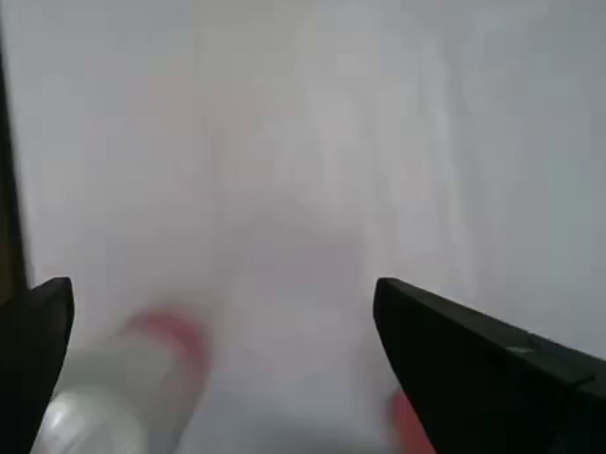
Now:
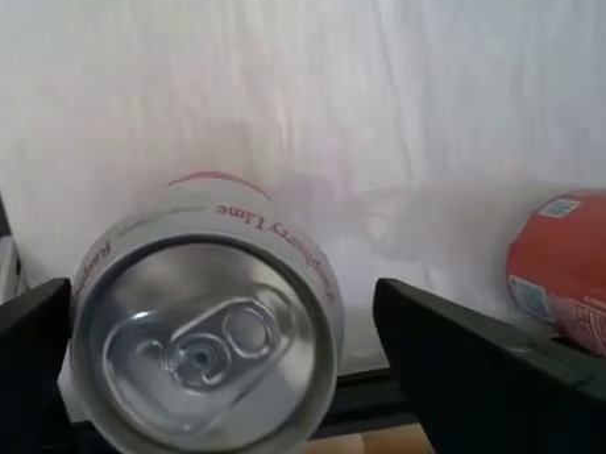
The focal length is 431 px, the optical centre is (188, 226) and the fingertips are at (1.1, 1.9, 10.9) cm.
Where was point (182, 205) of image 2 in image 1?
[102, 372]
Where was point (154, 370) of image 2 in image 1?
out of view
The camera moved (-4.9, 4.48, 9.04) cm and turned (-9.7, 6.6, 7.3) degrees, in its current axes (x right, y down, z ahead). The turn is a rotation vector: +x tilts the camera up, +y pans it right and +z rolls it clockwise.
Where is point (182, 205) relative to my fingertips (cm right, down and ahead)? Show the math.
Same point in image 1: (102, 372)
Lens distortion: small
Corrected for the turn = (102, 372) rotated by (9.7, -6.6, -7.3) degrees = (69, 310)
Parallax in x = 69 − 182 = -113 px
Pixels from centre = 69 − 188 = -119 px
Depth = (focal length × move right − pixels from centre × move ahead) ÷ parallax = (431 × (-4.9) − (-119) × 9.04) ÷ (-113) = (-2111.9 − (-1075.76)) ÷ (-113) = -1036.14 ÷ (-113) = 9.2 cm
Right of the camera = (x − centre x) × depth ÷ focal length = (182 − 188) × 9.2 ÷ 431 = -0.1 cm
Down from the camera = (y − centre y) × depth ÷ focal length = (205 − 226) × 9.2 ÷ 431 = -0.4 cm
From the fingertips = (right, down, depth) − fingertips = (-0.1, -0.4, 9.2) − (1.1, 1.9, 10.9) = (-1.2, -2.3, -1.7) cm
Between the fingers? no
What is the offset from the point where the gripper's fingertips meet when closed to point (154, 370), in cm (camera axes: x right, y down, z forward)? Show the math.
Same point in image 1: out of view, so can't triangulate
Depth by eye ≈ 9.0 cm
Right of the camera = (x − centre x) × depth ÷ focal length = (154 − 188) × 9.0 ÷ 431 = -0.7 cm
Down from the camera = (y − centre y) × depth ÷ focal length = (370 − 226) × 9.0 ÷ 431 = 3.0 cm
From the fingertips = (right, down, depth) − fingertips = (-0.7, 3.0, 9.0) − (1.1, 1.9, 10.9) = (-1.8, 1.1, -1.9) cm
Between the fingers? yes
